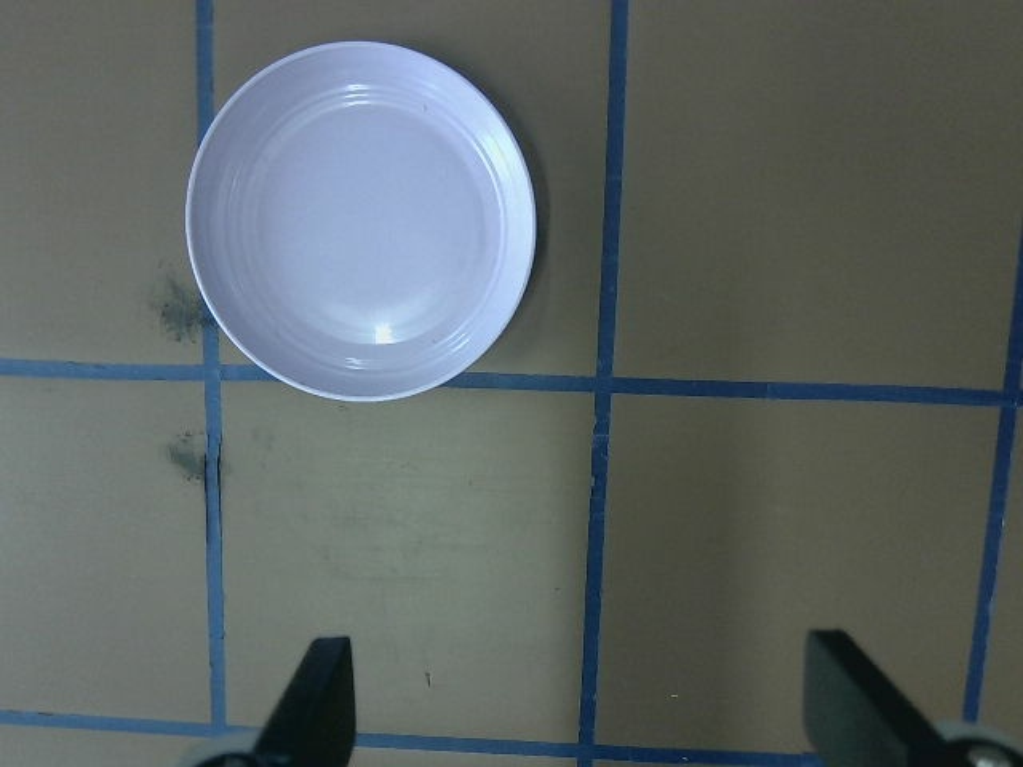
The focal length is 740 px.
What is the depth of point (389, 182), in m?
0.432
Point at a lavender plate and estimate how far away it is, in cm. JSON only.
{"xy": [363, 221], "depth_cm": 43.5}
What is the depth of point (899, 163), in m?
0.421
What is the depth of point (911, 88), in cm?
41.6
